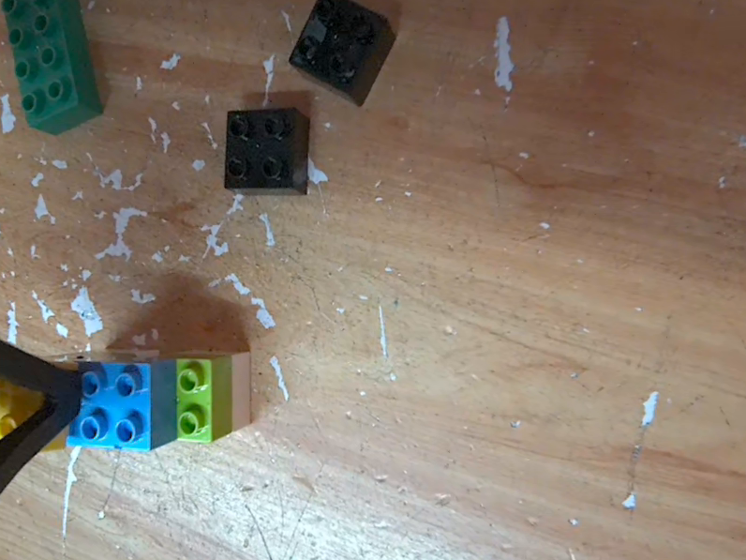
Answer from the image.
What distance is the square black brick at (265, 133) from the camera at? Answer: 26.7 cm
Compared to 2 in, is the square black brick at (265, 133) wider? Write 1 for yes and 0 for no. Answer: 0
